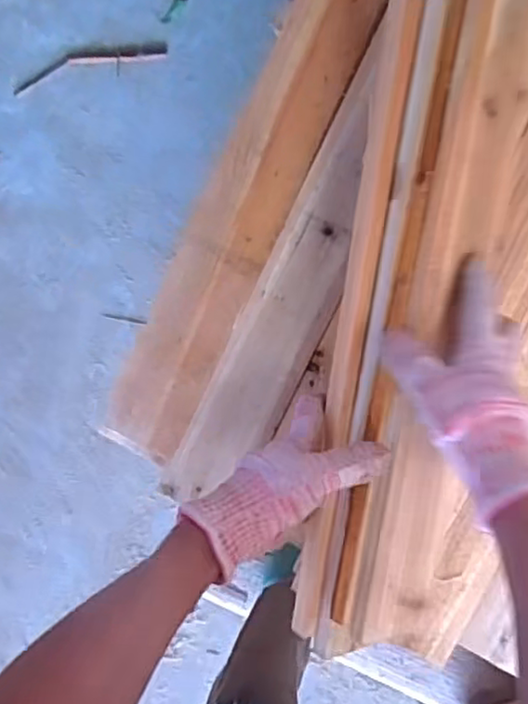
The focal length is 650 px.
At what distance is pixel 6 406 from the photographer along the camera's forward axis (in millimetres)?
1631

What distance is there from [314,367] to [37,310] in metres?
1.220

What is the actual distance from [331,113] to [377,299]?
0.169m

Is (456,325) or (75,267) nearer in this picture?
(456,325)

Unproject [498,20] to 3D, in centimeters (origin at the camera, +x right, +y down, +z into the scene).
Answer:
(16.5, -23.2, 45.2)

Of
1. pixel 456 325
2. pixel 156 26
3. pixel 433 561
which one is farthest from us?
pixel 156 26

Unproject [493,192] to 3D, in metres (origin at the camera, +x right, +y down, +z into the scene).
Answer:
(0.173, -0.121, 0.484)

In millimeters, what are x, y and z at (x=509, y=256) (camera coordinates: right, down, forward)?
(199, -77, 517)

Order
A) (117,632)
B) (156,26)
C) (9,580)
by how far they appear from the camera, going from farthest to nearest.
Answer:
(9,580) > (156,26) > (117,632)

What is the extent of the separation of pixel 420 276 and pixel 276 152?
0.566 feet

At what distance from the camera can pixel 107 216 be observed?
153.7cm

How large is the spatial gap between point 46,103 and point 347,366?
4.479 feet

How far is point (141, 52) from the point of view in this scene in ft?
5.050

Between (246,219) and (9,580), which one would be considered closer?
(246,219)

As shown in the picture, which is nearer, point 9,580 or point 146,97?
point 146,97

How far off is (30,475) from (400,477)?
1.375m

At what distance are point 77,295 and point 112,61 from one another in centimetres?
55.7

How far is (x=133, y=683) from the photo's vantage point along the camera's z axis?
36.8 cm

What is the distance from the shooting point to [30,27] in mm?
1565

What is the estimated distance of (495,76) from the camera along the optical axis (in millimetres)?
461

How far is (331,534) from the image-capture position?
497 mm

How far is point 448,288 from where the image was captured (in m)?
0.466

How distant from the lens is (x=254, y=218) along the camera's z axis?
0.555 meters
